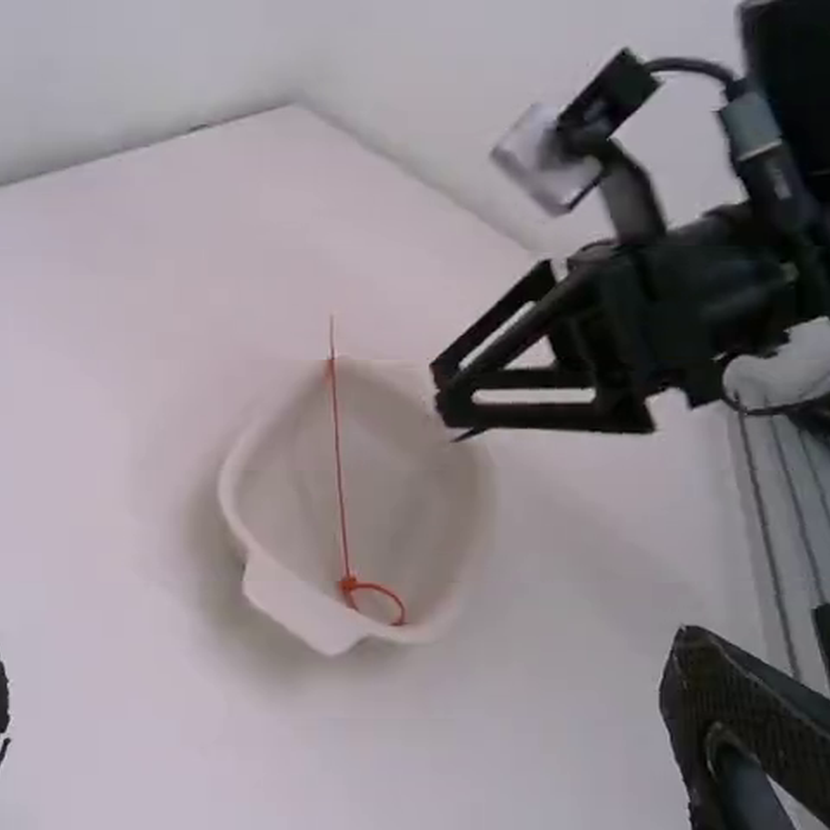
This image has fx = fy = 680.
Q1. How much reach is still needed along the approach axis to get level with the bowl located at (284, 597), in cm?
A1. Around 16.7 cm.

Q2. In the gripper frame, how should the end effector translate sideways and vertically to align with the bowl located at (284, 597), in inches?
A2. Left 0.9 in, down 5.2 in.

